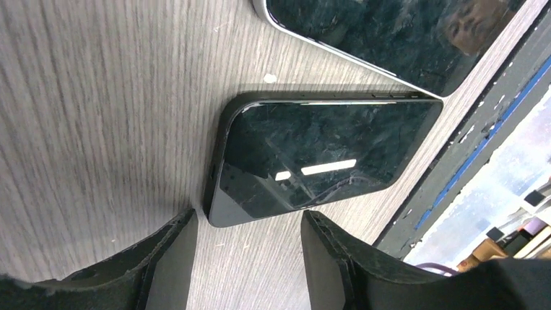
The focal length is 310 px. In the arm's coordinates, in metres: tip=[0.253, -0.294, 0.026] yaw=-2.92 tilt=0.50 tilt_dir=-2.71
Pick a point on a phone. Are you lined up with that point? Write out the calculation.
Phone: at (315, 148)
Going straight down, the gripper lands at: (244, 201)
Error right in the image ≈ 0.039 m
Error up in the image ≈ 0.020 m
Image right, in the arm's axes = (cos(yaw), sin(yaw)) = (cos(-2.92), sin(-2.92)) = (-0.976, -0.220)
Image up, in the arm's axes = (-sin(yaw), cos(yaw)) = (0.220, -0.976)
Move = error right × image right + error up × image up = 0.039 × (-0.976, -0.220) + 0.020 × (0.220, -0.976) = (-0.034, -0.028) m
New position = tip + move = (0.253, -0.294) + (-0.034, -0.028) = (0.219, -0.322) m
Length of the move = √((-0.034)² + (-0.028)²) = 0.044 m
Lined up (within 0.02 m)? 0.044 ≥ 0.02, so no
